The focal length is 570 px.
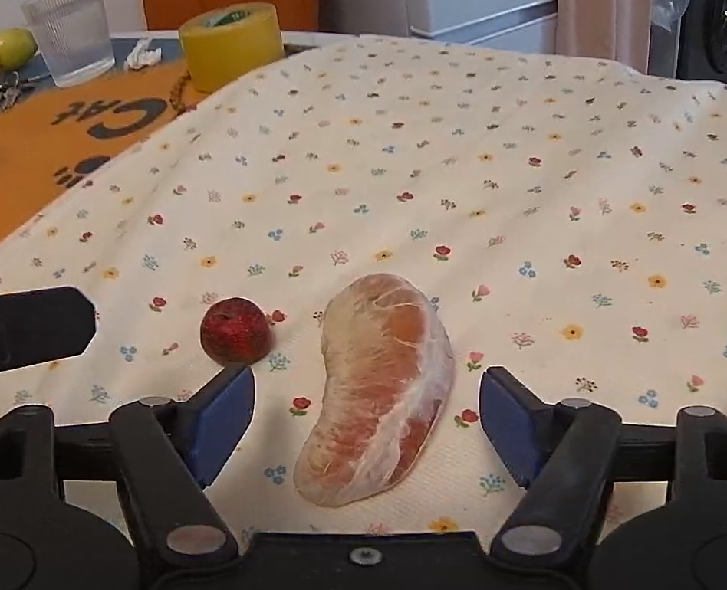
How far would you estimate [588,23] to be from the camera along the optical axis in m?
0.97

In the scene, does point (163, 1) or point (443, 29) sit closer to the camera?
point (443, 29)

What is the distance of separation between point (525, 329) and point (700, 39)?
152.8 centimetres

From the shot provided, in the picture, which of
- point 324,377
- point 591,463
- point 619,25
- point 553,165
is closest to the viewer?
point 591,463

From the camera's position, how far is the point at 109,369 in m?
0.21

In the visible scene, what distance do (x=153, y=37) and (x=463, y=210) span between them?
19.27 inches

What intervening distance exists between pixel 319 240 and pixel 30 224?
17.8 cm

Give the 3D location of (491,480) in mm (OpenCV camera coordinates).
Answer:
(38, 57, 164)

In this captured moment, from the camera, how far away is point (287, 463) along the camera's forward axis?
177 mm

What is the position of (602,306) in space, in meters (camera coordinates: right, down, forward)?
(0.091, 0.006, 0.205)

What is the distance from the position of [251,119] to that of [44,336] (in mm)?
235

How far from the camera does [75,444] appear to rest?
0.280 ft

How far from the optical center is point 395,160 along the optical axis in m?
0.30

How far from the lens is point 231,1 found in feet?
3.20

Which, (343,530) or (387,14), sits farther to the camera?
(387,14)

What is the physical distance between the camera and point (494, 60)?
38.4 cm

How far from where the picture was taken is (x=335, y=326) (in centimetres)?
20.6

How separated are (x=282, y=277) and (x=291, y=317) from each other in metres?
0.03

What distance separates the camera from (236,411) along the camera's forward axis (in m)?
0.12

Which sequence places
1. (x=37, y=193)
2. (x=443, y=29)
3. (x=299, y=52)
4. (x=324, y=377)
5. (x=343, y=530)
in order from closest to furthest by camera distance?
(x=343, y=530) → (x=324, y=377) → (x=37, y=193) → (x=299, y=52) → (x=443, y=29)

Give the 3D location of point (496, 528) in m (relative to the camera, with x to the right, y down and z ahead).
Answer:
(0.038, 0.068, 0.153)

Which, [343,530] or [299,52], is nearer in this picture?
[343,530]

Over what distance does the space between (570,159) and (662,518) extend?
0.25 meters
